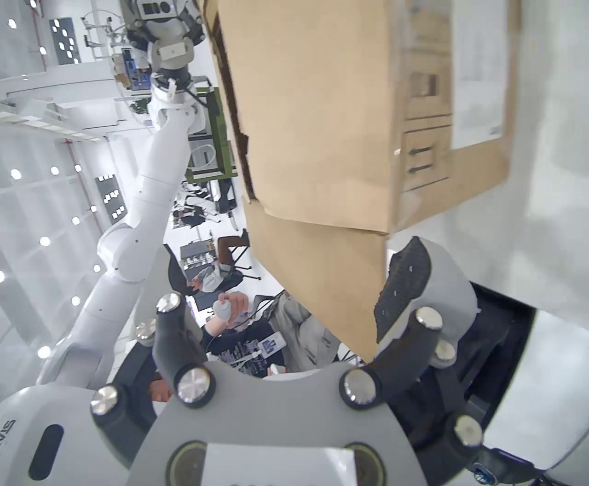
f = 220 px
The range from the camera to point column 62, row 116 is 5.1 m.
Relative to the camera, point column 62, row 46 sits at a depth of 4.4 m.
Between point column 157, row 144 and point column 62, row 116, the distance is 7.7 m.
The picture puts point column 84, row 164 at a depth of 5.7 m.
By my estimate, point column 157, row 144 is 0.4 m from the camera.
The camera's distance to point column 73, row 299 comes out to 4.5 m.
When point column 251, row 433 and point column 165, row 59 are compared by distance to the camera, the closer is point column 251, row 433.
